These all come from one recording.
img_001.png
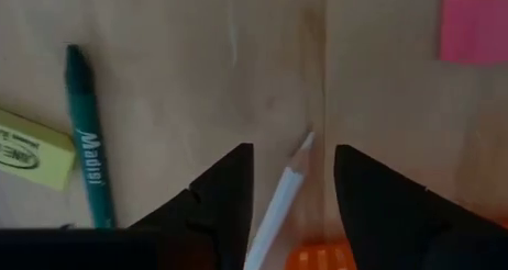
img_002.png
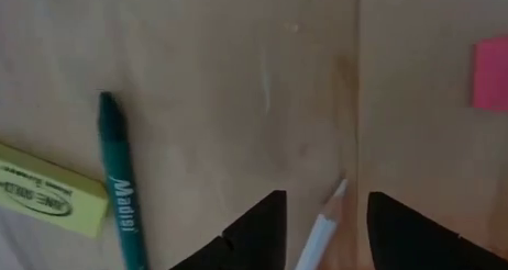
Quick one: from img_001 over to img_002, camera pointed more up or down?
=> up
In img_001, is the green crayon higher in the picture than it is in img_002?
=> yes
